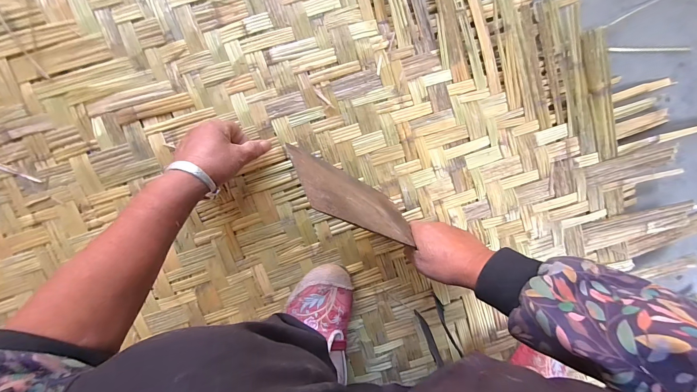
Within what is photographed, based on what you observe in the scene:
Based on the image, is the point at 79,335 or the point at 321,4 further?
the point at 321,4

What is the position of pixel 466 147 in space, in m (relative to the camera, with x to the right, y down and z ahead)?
(0.182, -0.075, 0.472)

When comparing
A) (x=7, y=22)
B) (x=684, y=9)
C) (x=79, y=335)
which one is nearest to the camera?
(x=79, y=335)

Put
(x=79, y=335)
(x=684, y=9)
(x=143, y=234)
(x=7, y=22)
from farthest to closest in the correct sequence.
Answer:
1. (x=684, y=9)
2. (x=7, y=22)
3. (x=143, y=234)
4. (x=79, y=335)

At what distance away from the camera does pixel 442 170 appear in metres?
0.471

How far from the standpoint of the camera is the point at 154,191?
29.3 centimetres

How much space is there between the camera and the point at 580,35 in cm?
45.2

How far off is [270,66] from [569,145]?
18.35 inches

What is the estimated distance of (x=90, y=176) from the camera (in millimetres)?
419

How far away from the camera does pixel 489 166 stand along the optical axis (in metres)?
0.478

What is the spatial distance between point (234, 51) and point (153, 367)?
0.397m

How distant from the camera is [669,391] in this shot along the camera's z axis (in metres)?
0.213

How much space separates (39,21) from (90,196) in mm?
226

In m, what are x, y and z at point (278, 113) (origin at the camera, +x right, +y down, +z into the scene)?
(-0.098, -0.115, 0.427)

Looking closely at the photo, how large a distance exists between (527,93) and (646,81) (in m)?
0.218

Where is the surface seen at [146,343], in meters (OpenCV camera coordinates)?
(-0.093, 0.068, 0.141)

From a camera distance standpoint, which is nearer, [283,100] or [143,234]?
[143,234]

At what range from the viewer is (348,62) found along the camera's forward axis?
434mm

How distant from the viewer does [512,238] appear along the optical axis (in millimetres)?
499

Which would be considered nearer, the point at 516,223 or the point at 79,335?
the point at 79,335

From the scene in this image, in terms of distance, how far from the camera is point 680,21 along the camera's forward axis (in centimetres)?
49.9

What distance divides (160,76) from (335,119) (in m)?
0.241

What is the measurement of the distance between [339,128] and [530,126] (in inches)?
11.68
